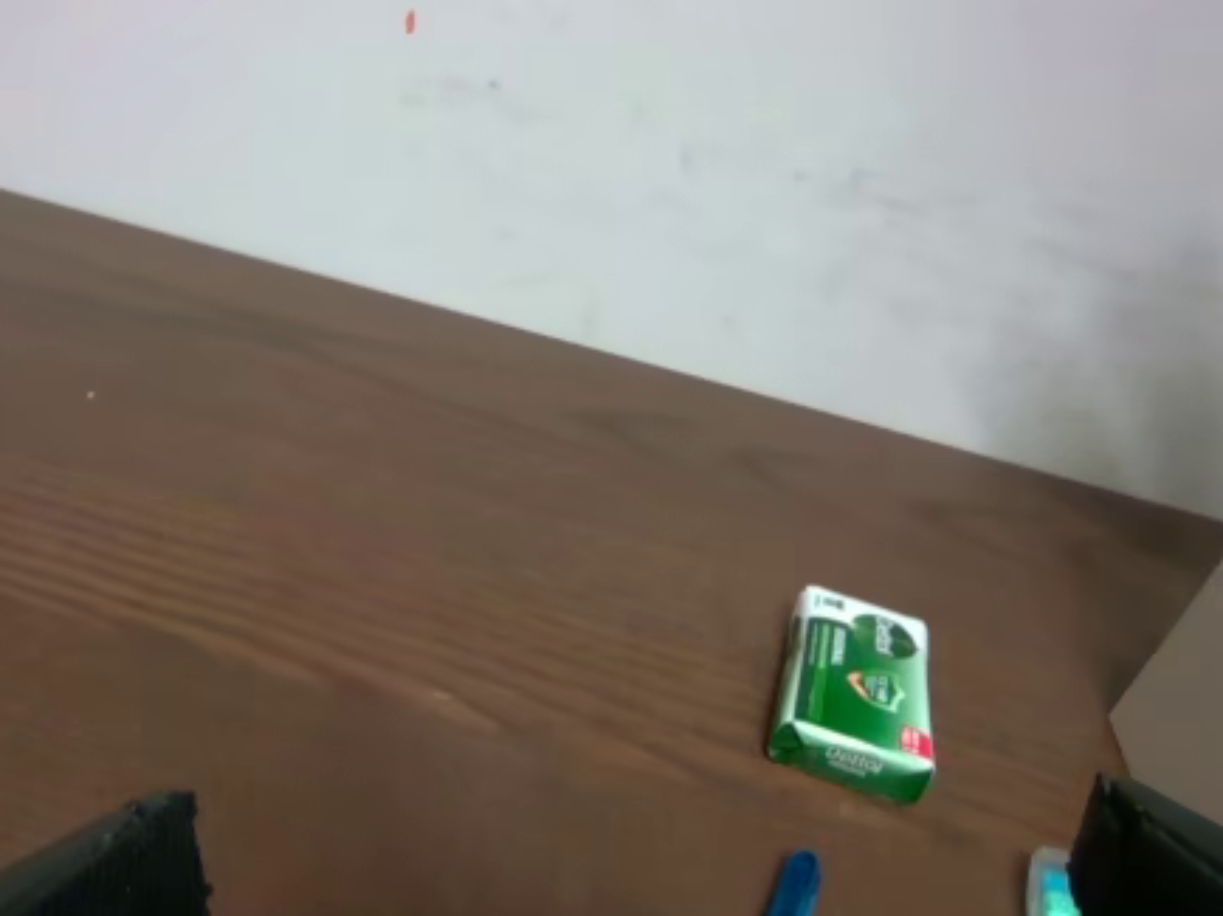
| the green packet grasp width (inches) | 2.2 |
| the green packet camera range (inches) | 13.0 |
